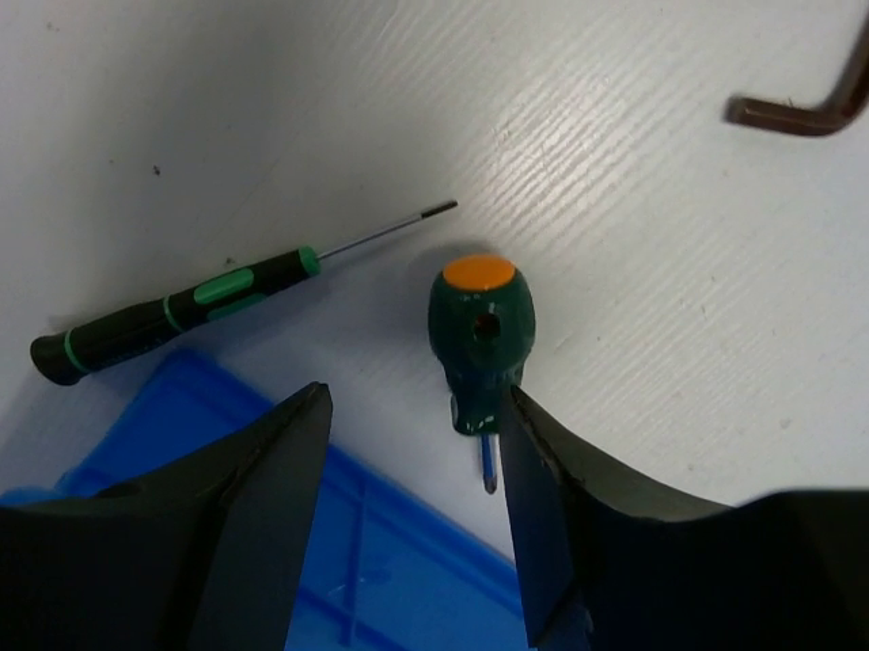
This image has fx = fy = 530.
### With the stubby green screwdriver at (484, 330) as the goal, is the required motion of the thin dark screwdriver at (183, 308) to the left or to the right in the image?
right

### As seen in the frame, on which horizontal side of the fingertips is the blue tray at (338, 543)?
left

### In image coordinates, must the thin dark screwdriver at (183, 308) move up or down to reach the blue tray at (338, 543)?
down

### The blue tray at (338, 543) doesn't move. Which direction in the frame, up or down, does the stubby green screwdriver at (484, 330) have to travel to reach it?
down

